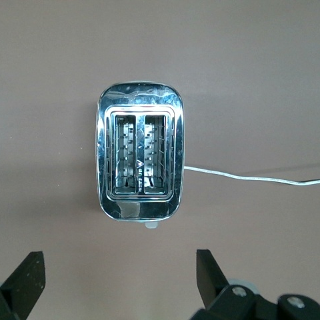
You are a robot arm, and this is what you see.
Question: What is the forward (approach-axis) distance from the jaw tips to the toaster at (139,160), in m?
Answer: approximately 0.298m

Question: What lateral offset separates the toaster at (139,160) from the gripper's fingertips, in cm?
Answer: 1.7cm to the right

